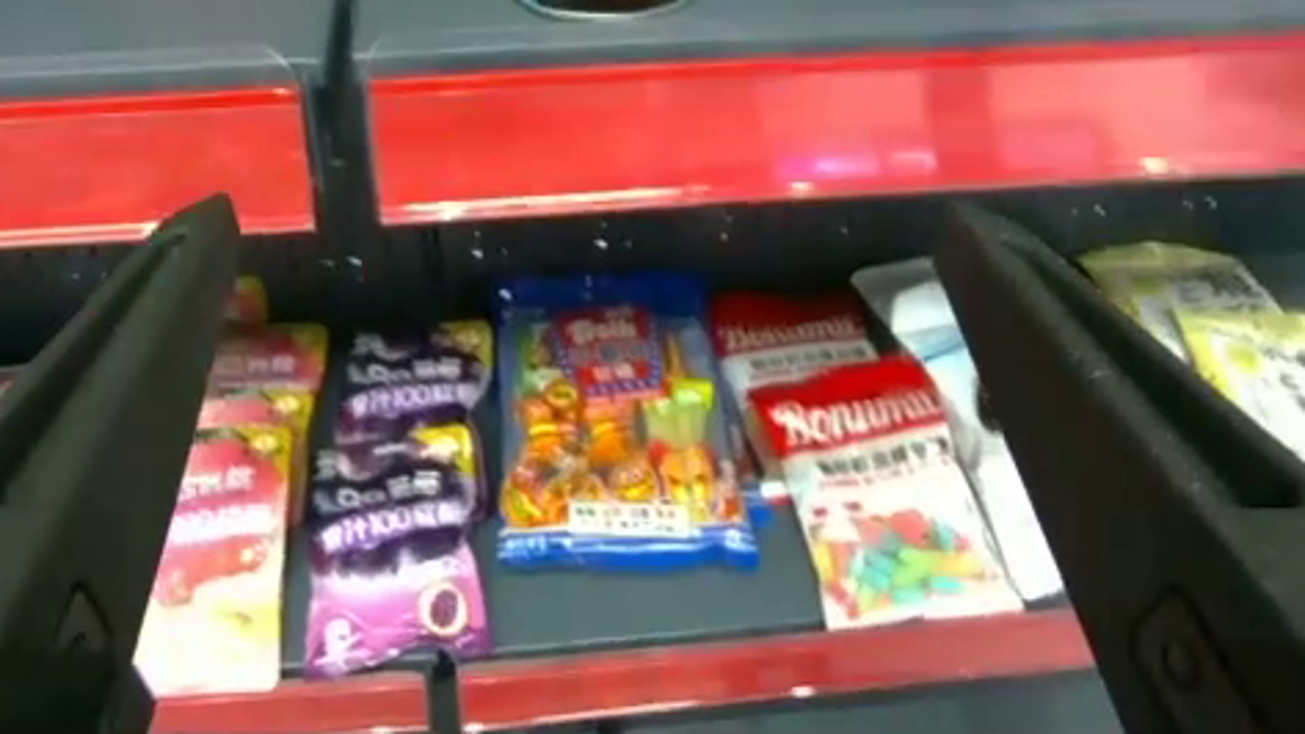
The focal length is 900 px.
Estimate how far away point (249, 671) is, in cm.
52.8
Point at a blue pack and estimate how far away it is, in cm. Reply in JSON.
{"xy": [622, 492], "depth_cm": 57.9}
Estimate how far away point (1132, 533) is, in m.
0.087
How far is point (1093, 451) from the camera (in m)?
0.093
